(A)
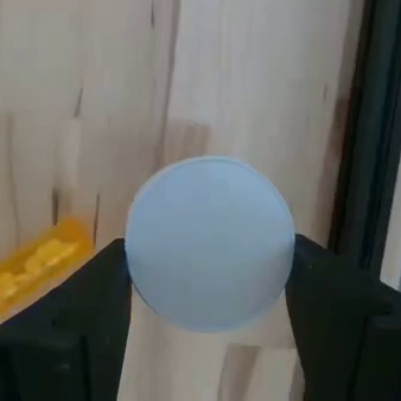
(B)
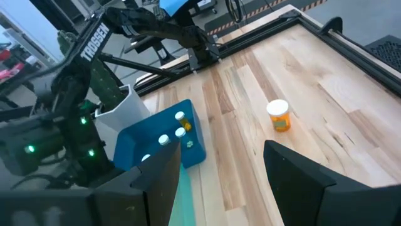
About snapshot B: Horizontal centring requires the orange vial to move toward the left.
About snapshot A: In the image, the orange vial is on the left.
